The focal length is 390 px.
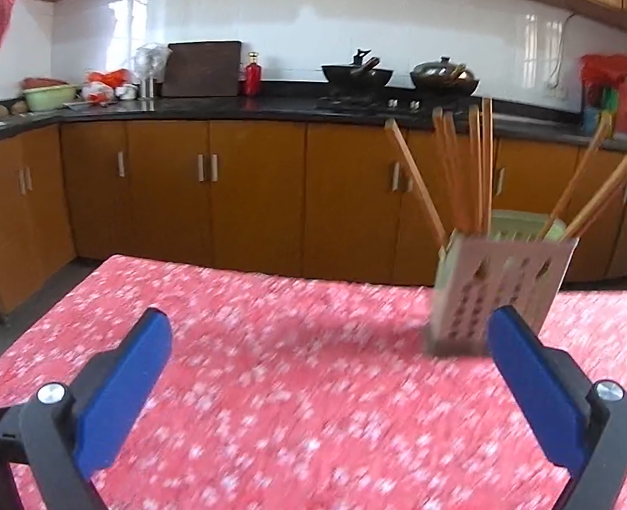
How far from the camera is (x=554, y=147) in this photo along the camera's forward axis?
137.3 centimetres

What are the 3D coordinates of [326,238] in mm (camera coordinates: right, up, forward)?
(55, 70, 1607)

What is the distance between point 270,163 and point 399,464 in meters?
1.336

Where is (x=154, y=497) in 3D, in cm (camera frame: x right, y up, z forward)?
(-11.9, -18.5, 22.9)

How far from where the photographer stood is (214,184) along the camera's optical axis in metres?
1.528

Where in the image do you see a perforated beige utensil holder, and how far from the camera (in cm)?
[495,292], 35.6 cm

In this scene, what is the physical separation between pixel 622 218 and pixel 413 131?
4.022ft

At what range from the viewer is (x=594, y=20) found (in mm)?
1535

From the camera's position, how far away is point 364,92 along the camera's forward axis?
156.0 centimetres

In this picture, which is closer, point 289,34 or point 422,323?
point 422,323

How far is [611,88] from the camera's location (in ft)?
5.022

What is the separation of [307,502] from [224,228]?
145.0cm

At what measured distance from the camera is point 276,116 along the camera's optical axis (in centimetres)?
139.8

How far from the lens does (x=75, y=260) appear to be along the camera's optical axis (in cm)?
175.7

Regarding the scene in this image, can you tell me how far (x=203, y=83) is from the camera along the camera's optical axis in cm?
182.5

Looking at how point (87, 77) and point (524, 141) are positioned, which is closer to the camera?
point (524, 141)

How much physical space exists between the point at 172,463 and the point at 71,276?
1.743 metres

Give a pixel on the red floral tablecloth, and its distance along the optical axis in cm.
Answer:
(307, 423), 31.6 cm

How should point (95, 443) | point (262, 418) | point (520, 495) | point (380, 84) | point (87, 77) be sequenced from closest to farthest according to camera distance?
point (95, 443) < point (520, 495) < point (262, 418) < point (380, 84) < point (87, 77)
